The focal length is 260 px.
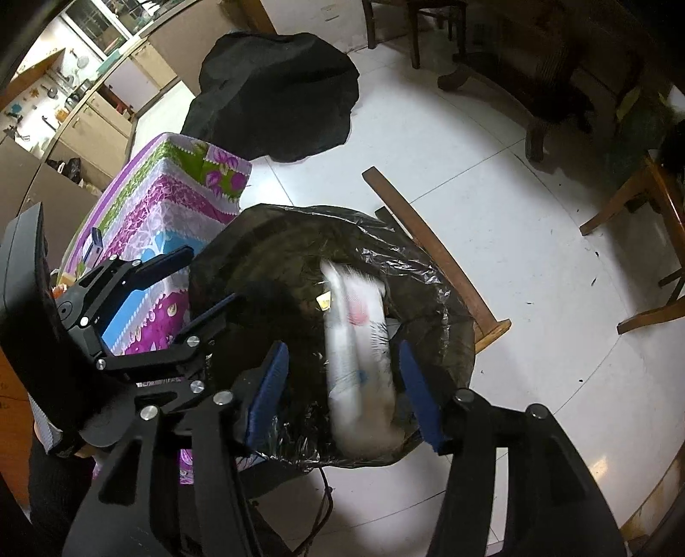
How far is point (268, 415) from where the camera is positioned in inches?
3.18

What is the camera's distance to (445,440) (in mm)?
61

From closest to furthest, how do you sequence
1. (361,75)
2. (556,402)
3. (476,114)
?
1. (556,402)
2. (476,114)
3. (361,75)

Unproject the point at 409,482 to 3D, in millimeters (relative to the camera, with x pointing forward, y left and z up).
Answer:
(546, -173, -540)

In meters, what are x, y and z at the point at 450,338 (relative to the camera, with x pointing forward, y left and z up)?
(0.188, -0.081, -0.043)

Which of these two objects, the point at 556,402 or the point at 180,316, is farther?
the point at 556,402

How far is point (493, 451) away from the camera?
0.166 ft

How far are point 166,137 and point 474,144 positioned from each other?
0.913 m

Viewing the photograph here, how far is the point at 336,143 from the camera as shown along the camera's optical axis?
876 mm

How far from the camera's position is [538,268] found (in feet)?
1.996

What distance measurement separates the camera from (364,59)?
1.050m

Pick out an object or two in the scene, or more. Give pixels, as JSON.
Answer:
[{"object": "blurred white bottle", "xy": [359, 342]}]

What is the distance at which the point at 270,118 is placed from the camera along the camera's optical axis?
83.3 centimetres

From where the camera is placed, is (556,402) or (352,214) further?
(556,402)

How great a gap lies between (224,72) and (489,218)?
47.25 inches

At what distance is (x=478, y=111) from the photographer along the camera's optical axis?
2.593 ft

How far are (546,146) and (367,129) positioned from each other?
71.1 cm

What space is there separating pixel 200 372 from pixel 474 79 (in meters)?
1.408
